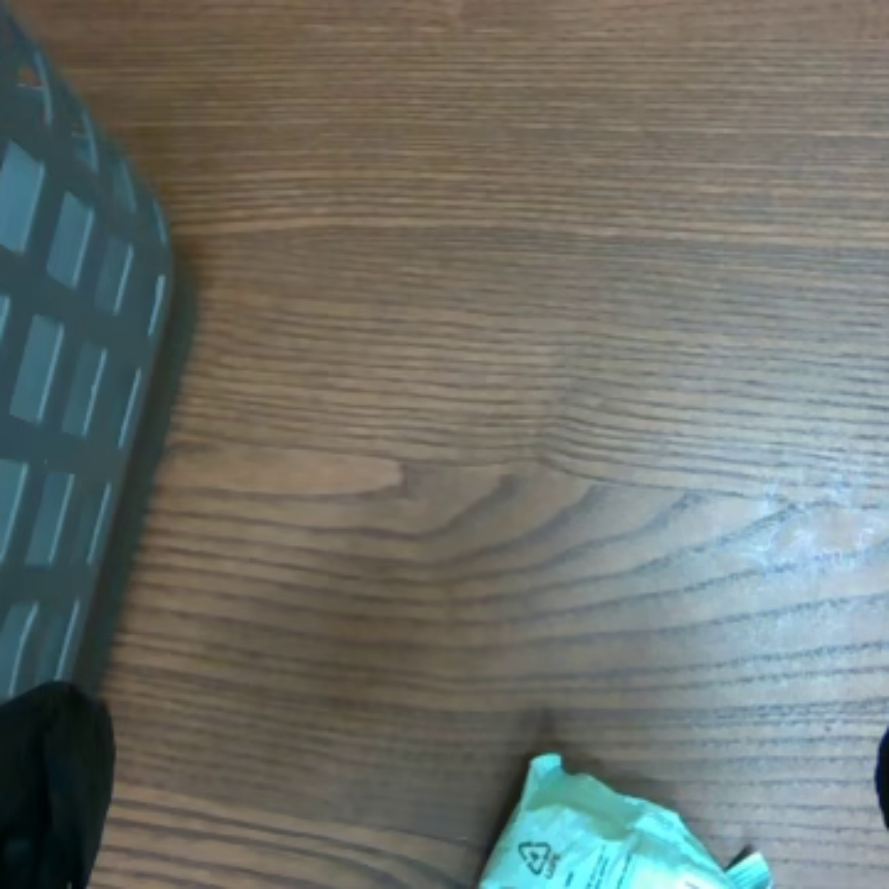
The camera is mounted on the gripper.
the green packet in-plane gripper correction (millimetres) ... right 30, down 133
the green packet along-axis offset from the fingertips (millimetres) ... 88
